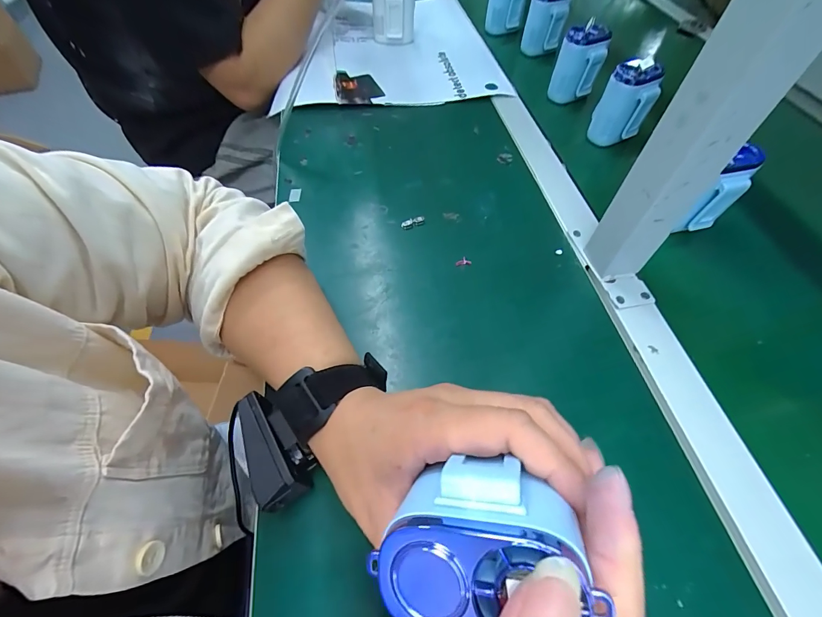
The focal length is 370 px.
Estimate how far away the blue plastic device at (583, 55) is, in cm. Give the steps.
Edge pixels: (593, 17), (565, 104)
Real size ≈ 12.3 cm
Apparent size = √((593 − 565)² + (104 − 17)²) = 91 px
Distance from the camera = focal length × real size ÷ apparent size = 370 × 12.3 ÷ 91 = 50.0 cm
